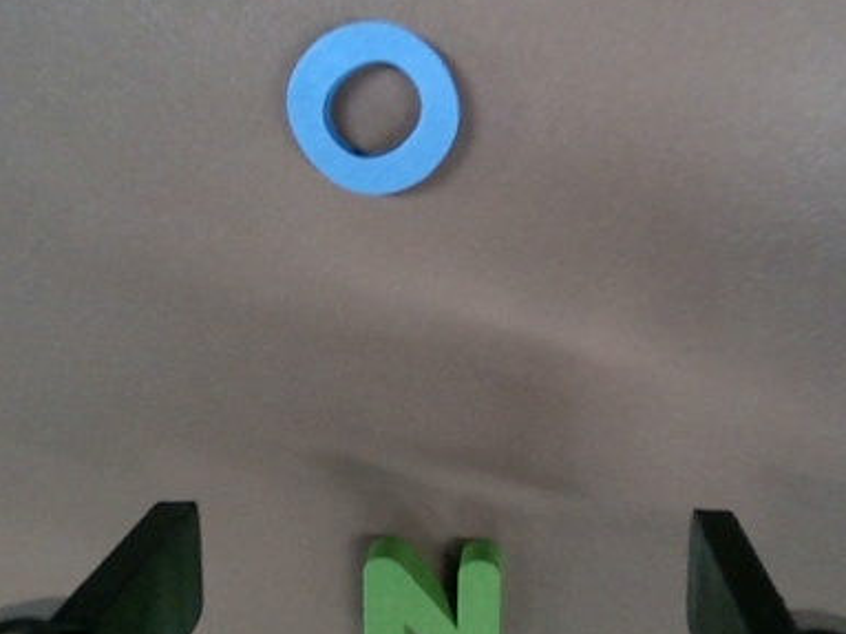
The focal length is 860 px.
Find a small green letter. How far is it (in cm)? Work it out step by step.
Pixel: (407, 604)
Edge pixels: (365, 613), (500, 613)
Apparent span = 500 − 365 = 135 px
Physical span ≈ 2.9 cm
Depth = focal length × physical span / apparent span = 860 × 2.9 / 135 = 18.5 cm
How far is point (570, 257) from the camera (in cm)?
17.7
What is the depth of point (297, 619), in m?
0.196
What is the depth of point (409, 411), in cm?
18.5
